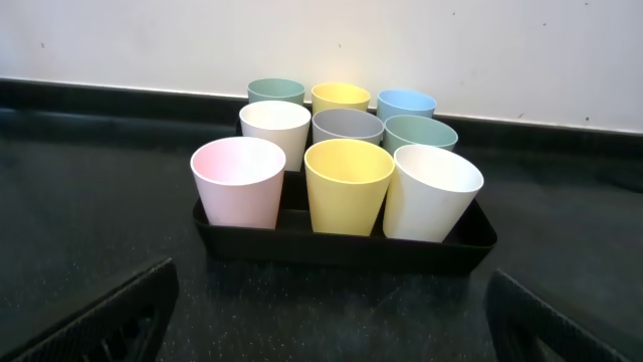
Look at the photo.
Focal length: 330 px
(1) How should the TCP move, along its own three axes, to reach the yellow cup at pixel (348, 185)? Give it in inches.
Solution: The TCP reaches the yellow cup at pixel (348, 185) after a tool-frame translation of 0.6 in to the right, 1.6 in down and 6.1 in forward.
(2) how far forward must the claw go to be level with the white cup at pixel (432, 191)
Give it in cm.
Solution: The white cup at pixel (432, 191) is 15.6 cm ahead.
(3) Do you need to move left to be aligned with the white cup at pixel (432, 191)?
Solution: No.
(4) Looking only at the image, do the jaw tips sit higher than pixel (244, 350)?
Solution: Yes.
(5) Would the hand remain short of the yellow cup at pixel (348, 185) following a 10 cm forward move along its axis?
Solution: Yes.
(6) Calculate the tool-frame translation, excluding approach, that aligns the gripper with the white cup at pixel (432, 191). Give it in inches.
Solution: The sideways and vertical offset from the gripper's axis to the white cup at pixel (432, 191) is 3.2 in to the right and 1.7 in down.
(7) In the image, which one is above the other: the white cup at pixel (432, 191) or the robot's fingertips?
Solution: The white cup at pixel (432, 191) appears above the robot's fingertips in the image.
